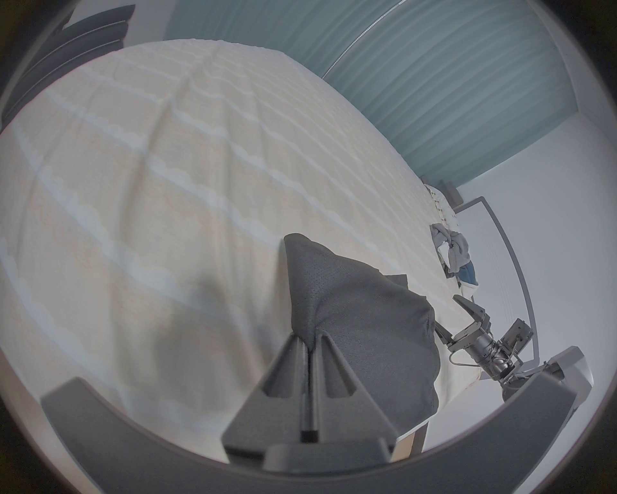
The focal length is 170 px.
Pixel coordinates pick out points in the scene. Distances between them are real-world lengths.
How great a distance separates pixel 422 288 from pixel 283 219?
0.343 meters

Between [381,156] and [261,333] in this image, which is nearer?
[261,333]

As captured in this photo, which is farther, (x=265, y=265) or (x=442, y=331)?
(x=442, y=331)

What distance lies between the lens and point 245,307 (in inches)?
4.22

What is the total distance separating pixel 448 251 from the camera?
0.509 m

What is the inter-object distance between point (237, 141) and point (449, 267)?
0.719 m

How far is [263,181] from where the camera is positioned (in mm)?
163

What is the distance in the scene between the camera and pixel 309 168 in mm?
224

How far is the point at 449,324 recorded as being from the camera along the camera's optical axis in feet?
1.286

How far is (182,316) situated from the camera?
80 mm

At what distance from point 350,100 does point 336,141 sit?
1.182 metres

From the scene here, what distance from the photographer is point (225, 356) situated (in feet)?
0.281

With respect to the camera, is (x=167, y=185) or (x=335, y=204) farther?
(x=335, y=204)

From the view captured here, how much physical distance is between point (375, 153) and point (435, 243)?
40.4 cm

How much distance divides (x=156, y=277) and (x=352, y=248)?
200 mm

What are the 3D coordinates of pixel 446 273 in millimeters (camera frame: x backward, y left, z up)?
(-527, -542, -101)

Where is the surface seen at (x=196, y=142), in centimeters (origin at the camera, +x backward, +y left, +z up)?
(-12.8, 10.9, 10.4)

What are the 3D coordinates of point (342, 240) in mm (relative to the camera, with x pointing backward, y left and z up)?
(-204, -43, 9)

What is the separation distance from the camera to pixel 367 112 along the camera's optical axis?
3.516ft

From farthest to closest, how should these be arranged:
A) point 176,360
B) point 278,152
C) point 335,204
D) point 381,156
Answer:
point 381,156, point 335,204, point 278,152, point 176,360

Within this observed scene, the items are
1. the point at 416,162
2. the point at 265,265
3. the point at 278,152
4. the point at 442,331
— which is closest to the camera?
the point at 265,265

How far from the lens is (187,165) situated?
0.117 meters

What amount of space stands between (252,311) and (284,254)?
0.058 metres
